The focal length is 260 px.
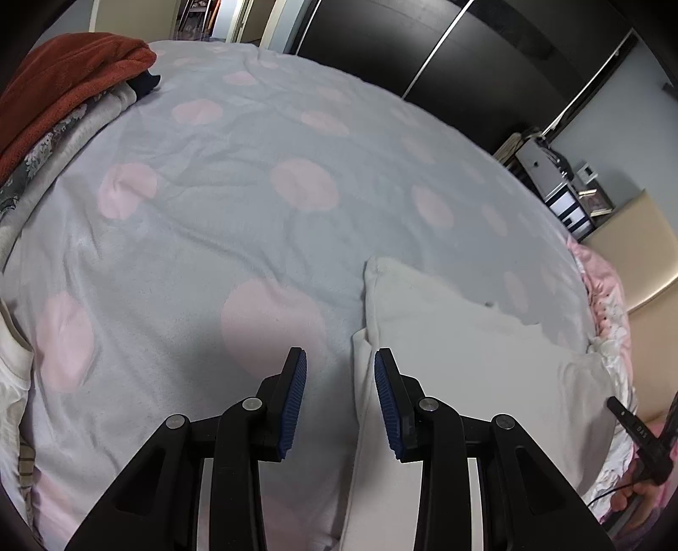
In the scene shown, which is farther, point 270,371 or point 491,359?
point 491,359

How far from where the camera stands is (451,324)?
0.729 ft

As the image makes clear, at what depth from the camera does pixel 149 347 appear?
0.411ft

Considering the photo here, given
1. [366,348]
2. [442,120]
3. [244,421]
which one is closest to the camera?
[244,421]

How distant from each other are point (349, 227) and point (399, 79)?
4.857 feet

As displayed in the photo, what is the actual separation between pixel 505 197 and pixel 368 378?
57.2 cm

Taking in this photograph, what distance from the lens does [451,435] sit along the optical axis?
62 millimetres

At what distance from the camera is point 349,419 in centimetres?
15.6

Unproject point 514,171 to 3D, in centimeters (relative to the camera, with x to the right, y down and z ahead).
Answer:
(95.2, -63.4, 109.8)

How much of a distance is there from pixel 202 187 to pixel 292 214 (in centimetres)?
8.4

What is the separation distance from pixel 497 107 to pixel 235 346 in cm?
178.2

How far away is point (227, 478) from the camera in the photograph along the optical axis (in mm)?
46

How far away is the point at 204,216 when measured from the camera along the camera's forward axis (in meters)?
0.178

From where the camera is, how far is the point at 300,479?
126mm

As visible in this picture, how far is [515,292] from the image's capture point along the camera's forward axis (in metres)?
0.320

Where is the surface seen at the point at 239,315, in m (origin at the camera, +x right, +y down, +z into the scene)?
(-0.065, 0.018, 0.158)

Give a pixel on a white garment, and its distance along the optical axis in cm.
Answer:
[466,360], 21.1 cm

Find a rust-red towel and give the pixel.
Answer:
(72, 72)
